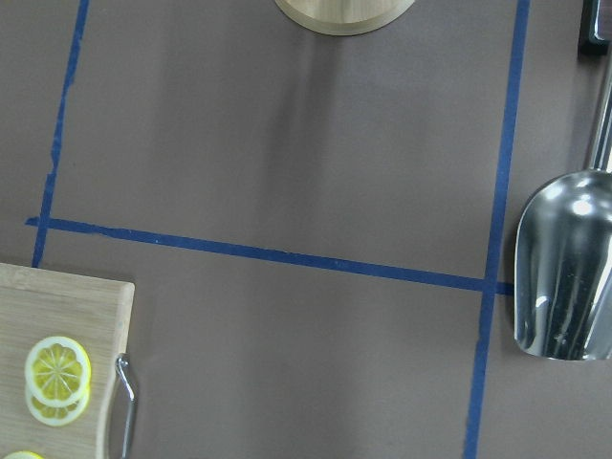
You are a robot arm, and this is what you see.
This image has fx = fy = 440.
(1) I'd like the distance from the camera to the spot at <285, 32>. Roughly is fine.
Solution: around 40 cm
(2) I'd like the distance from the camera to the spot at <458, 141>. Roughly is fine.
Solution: around 37 cm
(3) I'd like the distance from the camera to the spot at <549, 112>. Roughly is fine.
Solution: around 37 cm
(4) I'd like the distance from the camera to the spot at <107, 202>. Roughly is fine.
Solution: around 41 cm
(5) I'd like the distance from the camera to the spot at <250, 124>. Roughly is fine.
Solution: around 40 cm
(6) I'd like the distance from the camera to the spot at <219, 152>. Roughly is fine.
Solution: around 40 cm
